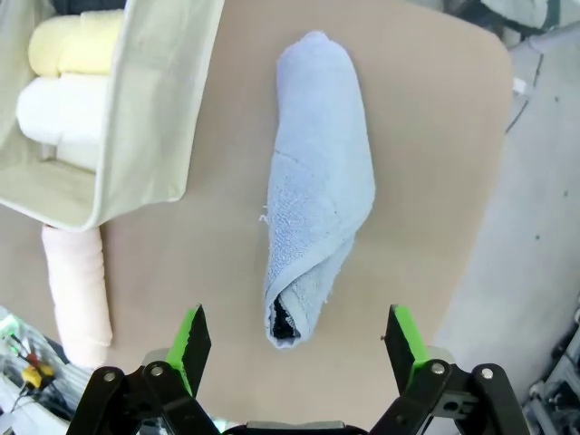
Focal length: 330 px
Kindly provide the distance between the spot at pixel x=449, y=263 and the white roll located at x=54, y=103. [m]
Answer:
0.472 metres
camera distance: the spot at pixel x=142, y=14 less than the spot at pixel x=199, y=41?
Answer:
Yes
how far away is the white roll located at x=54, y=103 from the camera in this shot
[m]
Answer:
0.277 metres
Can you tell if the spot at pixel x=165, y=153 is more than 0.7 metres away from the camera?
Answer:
No
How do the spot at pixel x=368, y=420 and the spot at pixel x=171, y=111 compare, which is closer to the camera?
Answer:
The spot at pixel x=171, y=111
